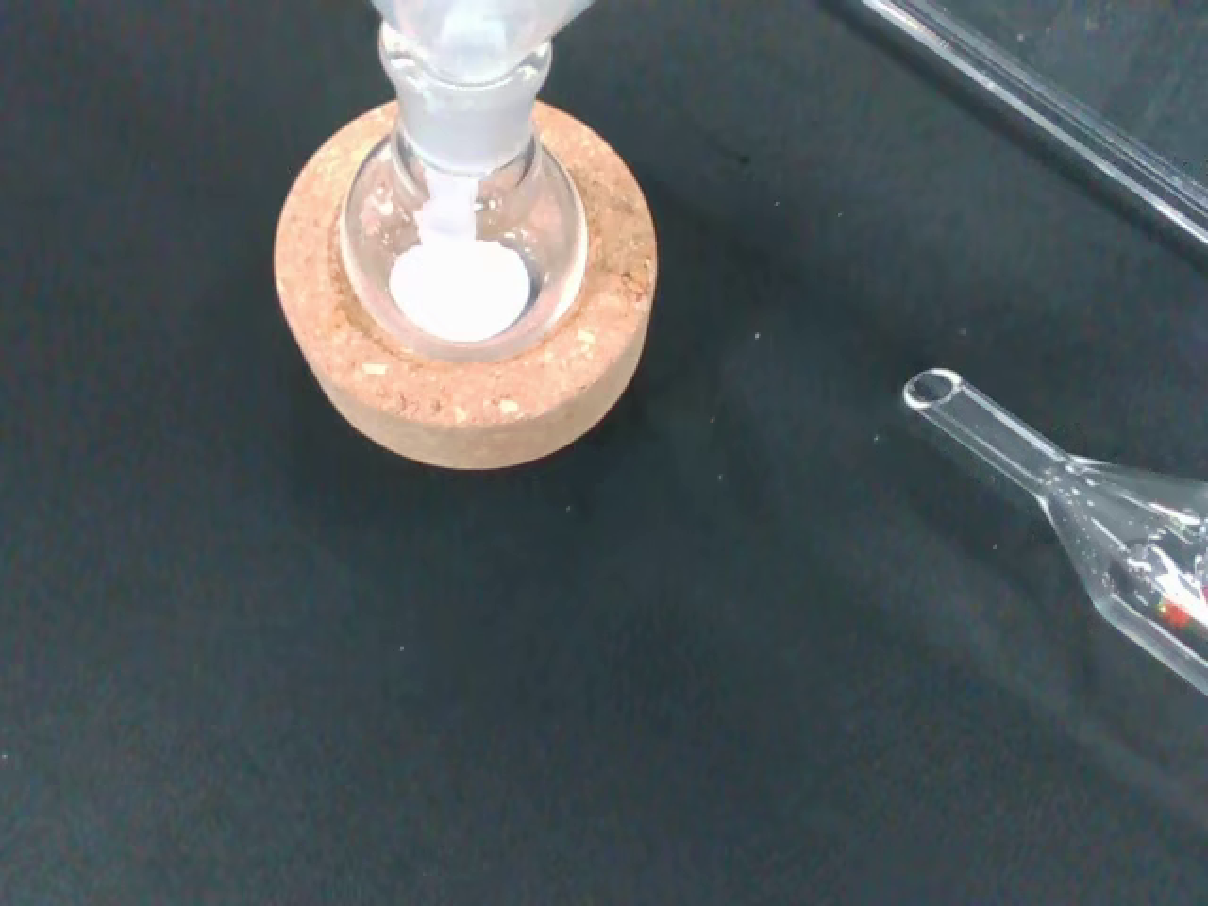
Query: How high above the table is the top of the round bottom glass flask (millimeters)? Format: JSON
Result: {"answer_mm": 89}
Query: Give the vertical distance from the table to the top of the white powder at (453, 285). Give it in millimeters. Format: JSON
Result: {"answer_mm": 60}
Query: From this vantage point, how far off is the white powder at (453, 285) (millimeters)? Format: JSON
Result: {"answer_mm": 232}
